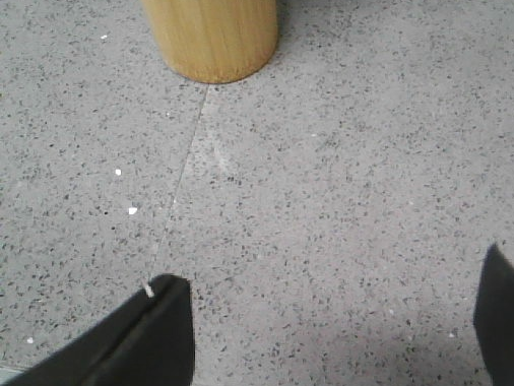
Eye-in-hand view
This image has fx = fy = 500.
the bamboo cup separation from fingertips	20 cm
